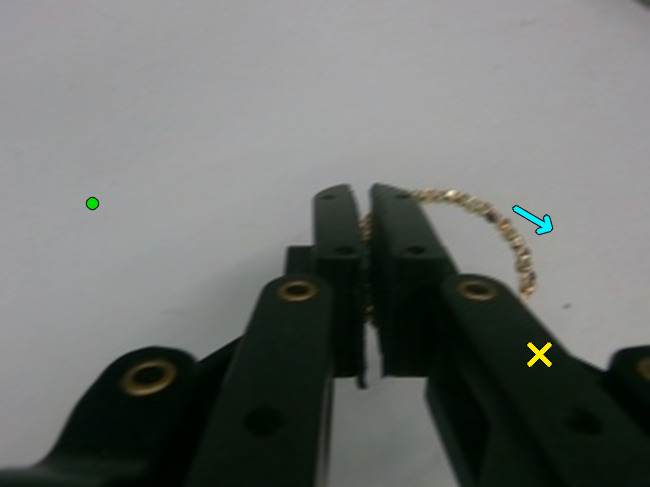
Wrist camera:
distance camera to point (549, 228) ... 16 cm
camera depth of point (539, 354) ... 6 cm
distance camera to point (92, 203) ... 17 cm
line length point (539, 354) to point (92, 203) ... 16 cm
